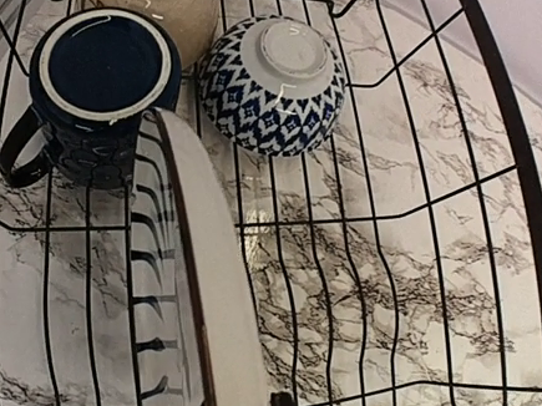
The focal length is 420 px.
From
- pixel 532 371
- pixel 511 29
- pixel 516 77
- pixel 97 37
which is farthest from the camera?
pixel 516 77

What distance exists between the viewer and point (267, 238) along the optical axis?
31.6 cm

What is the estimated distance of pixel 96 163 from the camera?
22.6cm

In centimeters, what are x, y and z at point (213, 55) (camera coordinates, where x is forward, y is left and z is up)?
(28.7, 4.1, 10.6)

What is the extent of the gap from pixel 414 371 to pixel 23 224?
0.331 meters

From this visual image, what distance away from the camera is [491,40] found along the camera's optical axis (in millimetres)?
233

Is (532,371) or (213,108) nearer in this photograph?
(213,108)

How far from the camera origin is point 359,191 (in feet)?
1.157

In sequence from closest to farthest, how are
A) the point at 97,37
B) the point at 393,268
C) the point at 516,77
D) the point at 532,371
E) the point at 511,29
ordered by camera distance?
the point at 97,37 < the point at 393,268 < the point at 532,371 < the point at 511,29 < the point at 516,77

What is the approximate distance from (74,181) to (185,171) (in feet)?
0.664

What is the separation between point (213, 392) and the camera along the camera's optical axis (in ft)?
0.230

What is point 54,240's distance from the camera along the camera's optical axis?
0.268 m

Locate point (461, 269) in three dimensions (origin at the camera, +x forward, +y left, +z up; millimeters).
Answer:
(367, -180, -63)

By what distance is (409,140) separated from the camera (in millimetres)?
386

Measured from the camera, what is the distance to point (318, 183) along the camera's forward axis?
0.342 meters

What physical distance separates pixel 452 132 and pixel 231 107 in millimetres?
252

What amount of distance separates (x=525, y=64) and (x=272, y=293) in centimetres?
43.5

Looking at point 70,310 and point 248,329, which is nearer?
point 248,329

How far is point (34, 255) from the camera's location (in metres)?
0.261

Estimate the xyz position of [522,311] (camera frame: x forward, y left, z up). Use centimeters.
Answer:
(38.2, -26.7, -11.6)

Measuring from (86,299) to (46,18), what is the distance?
243 mm

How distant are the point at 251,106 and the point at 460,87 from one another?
0.285 m
